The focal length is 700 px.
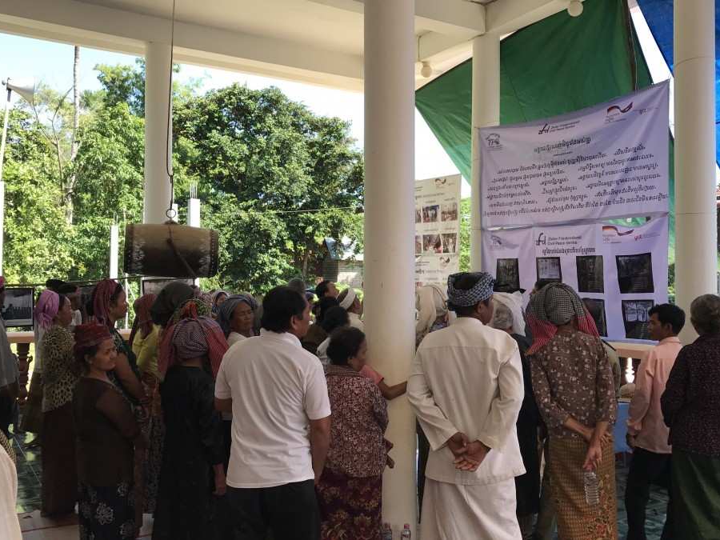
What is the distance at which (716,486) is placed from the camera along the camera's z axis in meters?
3.24

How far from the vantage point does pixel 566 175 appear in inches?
213

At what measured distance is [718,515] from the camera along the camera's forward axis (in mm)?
3251

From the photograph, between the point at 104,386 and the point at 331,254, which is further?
the point at 331,254

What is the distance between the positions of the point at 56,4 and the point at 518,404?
663 cm

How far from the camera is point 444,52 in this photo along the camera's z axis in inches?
322

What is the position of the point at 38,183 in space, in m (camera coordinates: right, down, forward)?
(-8.05, -2.16, 17.59)

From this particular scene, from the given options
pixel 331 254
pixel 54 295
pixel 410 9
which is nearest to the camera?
pixel 410 9

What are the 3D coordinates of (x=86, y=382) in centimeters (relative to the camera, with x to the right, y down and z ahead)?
(-121, 50, 312)

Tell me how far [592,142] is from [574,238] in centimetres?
74

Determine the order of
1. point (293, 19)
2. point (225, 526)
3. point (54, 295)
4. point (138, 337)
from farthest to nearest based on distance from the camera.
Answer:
1. point (293, 19)
2. point (54, 295)
3. point (138, 337)
4. point (225, 526)

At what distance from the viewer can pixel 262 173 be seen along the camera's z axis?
2096 centimetres

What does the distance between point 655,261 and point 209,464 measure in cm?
332

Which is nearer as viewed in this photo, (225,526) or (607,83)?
(225,526)

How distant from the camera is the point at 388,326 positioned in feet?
12.8

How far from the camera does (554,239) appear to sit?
18.2 ft

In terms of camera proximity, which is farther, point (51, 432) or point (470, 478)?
point (51, 432)

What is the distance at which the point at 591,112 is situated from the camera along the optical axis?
17.1 ft

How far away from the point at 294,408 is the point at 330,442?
0.57m

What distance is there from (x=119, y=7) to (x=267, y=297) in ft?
19.9

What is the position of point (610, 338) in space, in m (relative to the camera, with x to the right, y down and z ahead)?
(1.86, 0.51, 5.11)

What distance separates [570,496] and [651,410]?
79 centimetres

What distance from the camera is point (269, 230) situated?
20.1m
